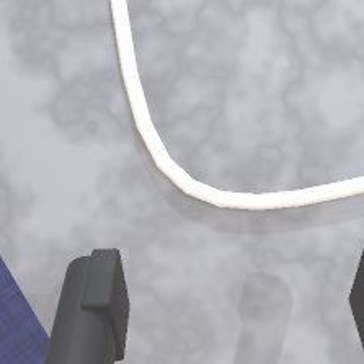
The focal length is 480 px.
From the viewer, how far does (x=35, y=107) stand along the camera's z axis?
19.8 cm

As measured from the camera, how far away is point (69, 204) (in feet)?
0.64

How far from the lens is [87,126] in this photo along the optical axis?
0.644 feet

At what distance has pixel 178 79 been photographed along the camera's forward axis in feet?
0.64

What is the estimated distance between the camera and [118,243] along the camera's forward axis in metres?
0.19

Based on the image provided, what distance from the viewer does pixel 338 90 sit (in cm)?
18.8

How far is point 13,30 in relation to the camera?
20.0 centimetres
